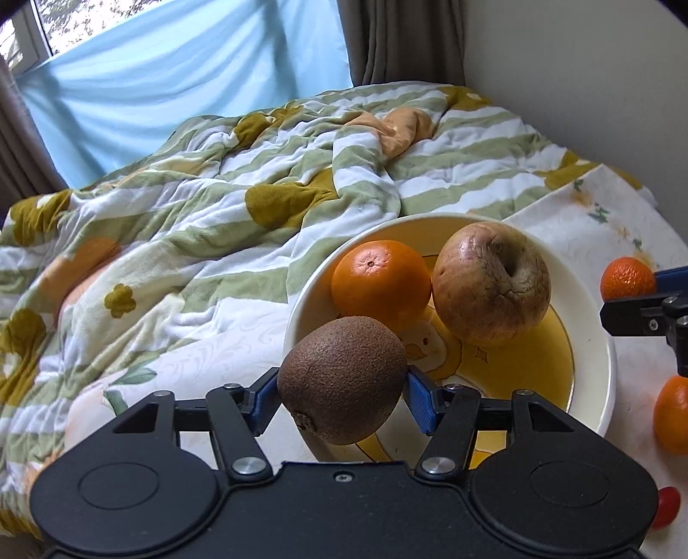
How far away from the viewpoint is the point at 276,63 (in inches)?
39.13

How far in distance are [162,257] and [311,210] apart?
0.284m

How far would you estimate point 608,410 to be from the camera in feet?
0.393

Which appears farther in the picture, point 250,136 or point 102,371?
point 250,136

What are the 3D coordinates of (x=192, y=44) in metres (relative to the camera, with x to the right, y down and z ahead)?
(-0.564, -0.951, 0.805)

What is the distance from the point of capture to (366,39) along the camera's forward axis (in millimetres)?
909

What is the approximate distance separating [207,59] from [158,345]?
108.9cm

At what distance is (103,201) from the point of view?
0.550 metres

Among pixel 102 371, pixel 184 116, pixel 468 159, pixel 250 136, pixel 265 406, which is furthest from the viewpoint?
pixel 184 116

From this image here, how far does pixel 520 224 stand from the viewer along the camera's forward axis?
0.875 ft

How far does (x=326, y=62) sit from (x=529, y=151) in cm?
93.0

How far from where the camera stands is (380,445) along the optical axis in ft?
0.528

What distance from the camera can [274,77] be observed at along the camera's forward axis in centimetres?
103.5

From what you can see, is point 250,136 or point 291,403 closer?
point 291,403

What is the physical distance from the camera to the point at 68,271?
20.32 inches

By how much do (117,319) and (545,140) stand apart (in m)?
1.021

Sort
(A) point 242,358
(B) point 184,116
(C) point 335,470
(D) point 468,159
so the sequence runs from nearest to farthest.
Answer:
1. (C) point 335,470
2. (A) point 242,358
3. (D) point 468,159
4. (B) point 184,116

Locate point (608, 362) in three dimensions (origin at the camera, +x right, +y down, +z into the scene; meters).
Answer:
(0.153, 0.036, 0.136)

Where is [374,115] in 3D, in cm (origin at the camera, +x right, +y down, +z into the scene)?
(8.4, -51.1, 78.1)

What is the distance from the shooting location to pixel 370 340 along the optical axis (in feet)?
0.411

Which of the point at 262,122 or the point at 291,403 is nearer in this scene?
the point at 291,403

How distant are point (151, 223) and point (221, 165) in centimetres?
26.7

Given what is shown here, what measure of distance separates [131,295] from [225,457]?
554 millimetres
